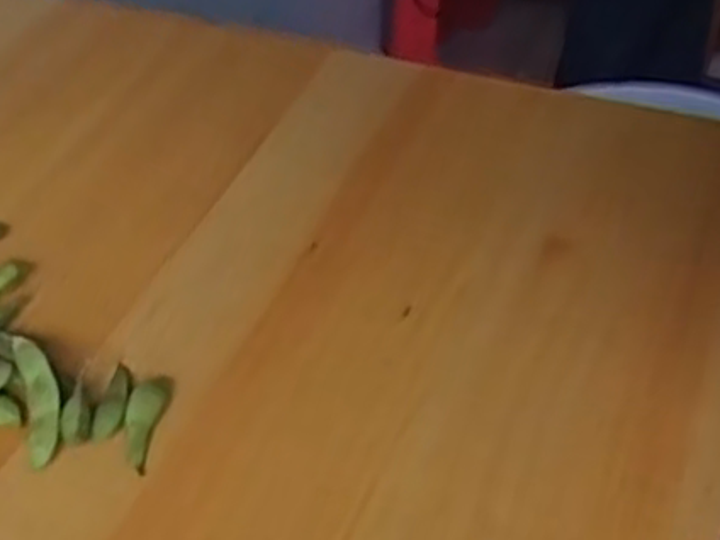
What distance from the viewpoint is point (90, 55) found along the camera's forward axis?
1.680 ft

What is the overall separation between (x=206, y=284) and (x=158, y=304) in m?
0.020

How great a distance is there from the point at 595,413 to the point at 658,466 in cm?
2.7

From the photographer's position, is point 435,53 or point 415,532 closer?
point 415,532

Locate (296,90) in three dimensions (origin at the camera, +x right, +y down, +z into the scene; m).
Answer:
(-0.030, -0.084, 0.505)

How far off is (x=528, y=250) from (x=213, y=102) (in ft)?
0.554

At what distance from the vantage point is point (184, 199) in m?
0.489

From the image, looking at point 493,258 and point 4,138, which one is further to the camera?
point 4,138

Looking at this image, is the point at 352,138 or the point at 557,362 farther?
the point at 352,138

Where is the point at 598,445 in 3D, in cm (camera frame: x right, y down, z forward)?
(7.8, 5.7, 35.2)

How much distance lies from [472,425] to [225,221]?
0.156m

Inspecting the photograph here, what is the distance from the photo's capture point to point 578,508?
33.2 centimetres

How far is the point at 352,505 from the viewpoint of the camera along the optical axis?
337mm

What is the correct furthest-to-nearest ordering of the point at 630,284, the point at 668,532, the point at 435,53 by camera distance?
1. the point at 435,53
2. the point at 630,284
3. the point at 668,532

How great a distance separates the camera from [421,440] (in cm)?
35.4

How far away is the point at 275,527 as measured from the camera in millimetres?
331

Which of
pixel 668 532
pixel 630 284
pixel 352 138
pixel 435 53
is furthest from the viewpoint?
pixel 435 53

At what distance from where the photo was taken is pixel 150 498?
0.338m

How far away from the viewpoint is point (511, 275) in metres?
0.417

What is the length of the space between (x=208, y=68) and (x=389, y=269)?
15.0cm

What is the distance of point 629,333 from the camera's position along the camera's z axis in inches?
15.37

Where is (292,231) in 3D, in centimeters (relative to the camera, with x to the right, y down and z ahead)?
(-2.8, -1.6, 44.6)

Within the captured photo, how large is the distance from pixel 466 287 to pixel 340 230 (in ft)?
0.199
